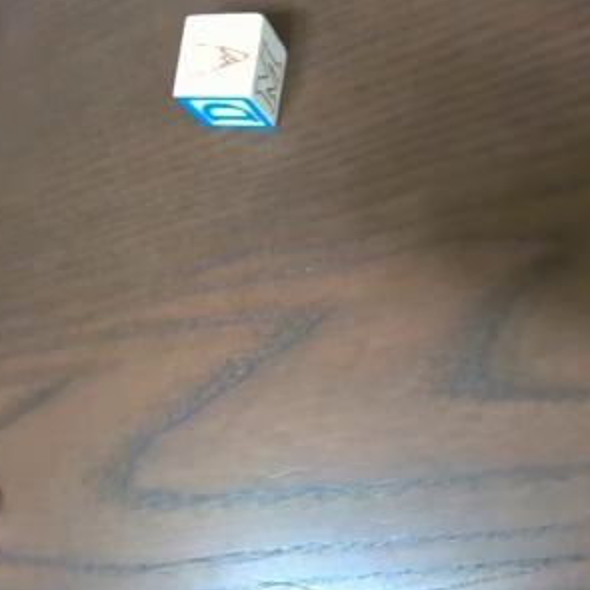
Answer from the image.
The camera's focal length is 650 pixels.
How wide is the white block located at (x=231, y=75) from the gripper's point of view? 3.8 centimeters
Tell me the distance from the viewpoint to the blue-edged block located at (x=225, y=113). 23.7 centimeters
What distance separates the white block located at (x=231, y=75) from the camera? 22.3 centimeters
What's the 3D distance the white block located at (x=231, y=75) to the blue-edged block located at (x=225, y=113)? 1.7 centimeters
